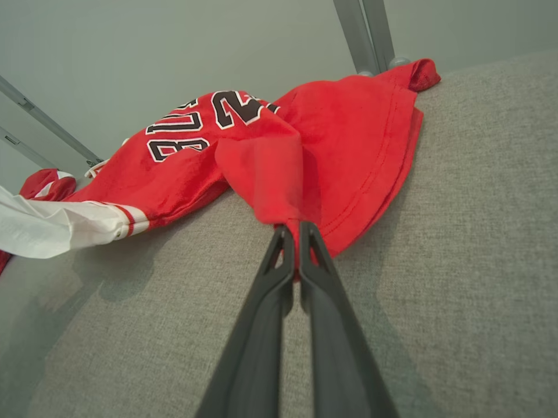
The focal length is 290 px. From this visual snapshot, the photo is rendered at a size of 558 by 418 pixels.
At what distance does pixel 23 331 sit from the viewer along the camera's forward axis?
283mm

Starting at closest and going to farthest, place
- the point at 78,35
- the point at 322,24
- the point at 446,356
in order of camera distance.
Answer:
the point at 446,356
the point at 322,24
the point at 78,35

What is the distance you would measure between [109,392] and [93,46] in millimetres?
675

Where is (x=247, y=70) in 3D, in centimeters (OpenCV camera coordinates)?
(-5.9, -26.6, 54.7)

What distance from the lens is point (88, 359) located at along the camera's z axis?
209 mm

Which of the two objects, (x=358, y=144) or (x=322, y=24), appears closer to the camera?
(x=358, y=144)

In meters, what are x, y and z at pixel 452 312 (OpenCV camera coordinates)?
(0.072, 0.043, 0.117)

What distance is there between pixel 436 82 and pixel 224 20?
41.6 centimetres

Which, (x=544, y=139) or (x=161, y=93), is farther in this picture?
(x=161, y=93)

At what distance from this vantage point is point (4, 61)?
0.691 meters

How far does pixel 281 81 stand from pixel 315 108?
1.327 ft

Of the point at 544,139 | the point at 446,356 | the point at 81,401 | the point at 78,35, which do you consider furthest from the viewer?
the point at 78,35

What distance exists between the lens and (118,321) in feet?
0.707

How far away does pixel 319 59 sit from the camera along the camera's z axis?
1.621 ft

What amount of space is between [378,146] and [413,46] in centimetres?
37.5

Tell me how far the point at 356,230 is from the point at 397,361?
0.061 m

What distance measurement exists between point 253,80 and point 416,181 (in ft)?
1.582

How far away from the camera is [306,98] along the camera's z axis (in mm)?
189

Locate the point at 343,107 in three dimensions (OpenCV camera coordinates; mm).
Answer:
(41, -65, 180)

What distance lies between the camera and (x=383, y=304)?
0.131 meters

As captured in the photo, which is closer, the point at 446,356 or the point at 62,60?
the point at 446,356

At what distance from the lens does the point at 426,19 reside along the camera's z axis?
397mm

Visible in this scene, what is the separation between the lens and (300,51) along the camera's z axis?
1.611ft
